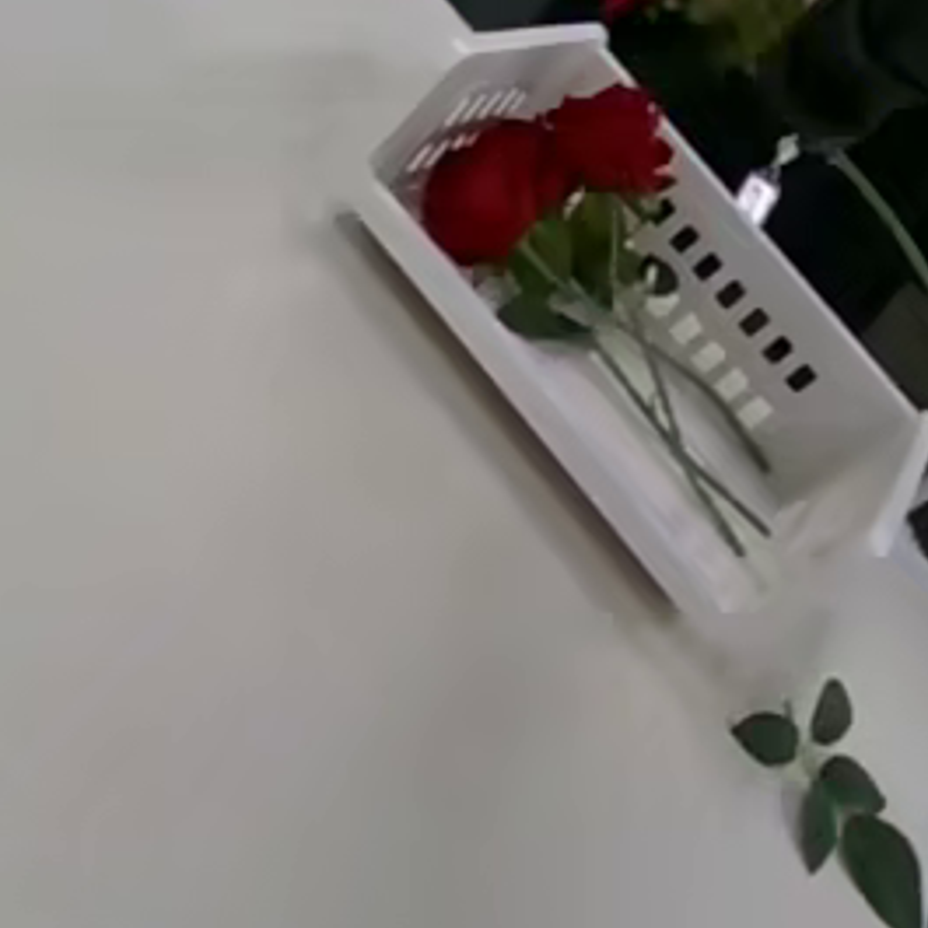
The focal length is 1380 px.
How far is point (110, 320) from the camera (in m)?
0.623
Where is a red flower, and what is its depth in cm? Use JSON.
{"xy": [621, 134], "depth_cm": 84.2}
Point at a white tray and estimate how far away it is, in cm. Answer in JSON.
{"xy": [842, 453], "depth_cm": 94.0}
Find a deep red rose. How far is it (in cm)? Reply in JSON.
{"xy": [488, 197], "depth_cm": 81.8}
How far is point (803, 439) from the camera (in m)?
0.951
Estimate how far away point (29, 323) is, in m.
0.587
